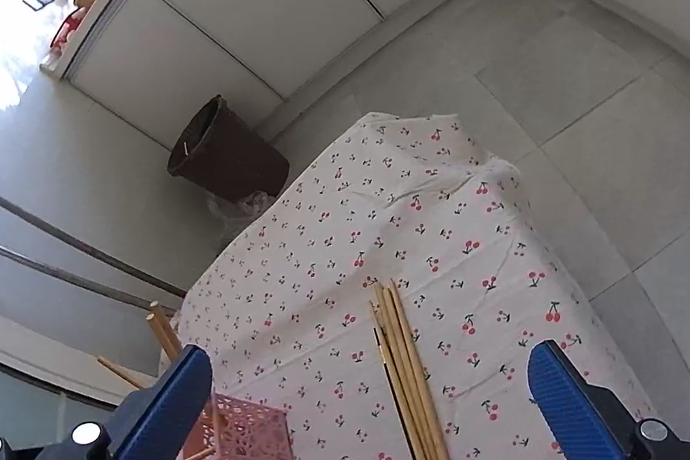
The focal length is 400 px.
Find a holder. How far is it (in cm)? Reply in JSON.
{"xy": [247, 442], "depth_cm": 34.3}
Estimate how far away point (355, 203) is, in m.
0.481
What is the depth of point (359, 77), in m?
1.166
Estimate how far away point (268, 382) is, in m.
0.450
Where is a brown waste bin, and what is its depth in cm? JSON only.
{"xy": [225, 151], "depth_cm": 97.7}
